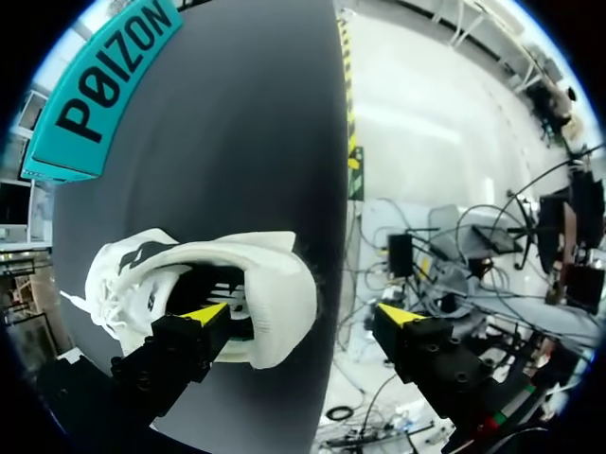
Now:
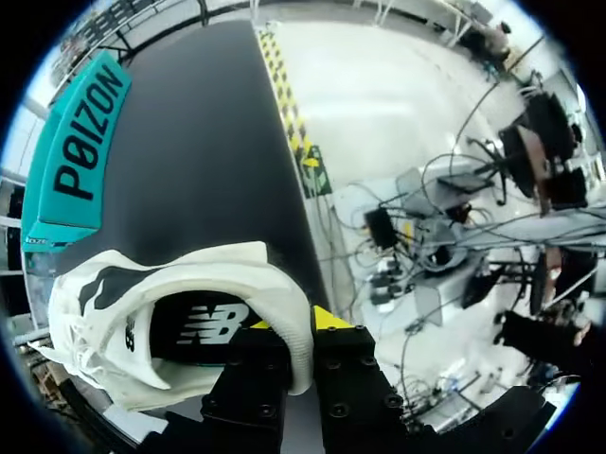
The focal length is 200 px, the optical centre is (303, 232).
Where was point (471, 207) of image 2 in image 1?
[492, 264]
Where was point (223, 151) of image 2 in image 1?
[261, 127]
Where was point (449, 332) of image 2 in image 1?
hidden
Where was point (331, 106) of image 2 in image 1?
[388, 112]
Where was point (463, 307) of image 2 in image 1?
hidden
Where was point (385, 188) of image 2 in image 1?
[417, 216]
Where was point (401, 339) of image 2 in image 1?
[378, 368]
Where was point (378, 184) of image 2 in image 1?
[411, 209]
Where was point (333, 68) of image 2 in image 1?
[400, 75]
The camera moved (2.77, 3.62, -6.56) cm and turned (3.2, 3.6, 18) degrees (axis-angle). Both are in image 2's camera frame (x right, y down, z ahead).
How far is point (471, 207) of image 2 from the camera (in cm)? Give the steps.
Match in image 1: (492, 264)
Lens distortion: too large to triangulate
Estimated depth ≈ 74.5 cm
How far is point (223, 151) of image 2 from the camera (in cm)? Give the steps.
Match in image 1: (261, 127)
Lens distortion: too large to triangulate
Estimated depth ≈ 25.1 cm
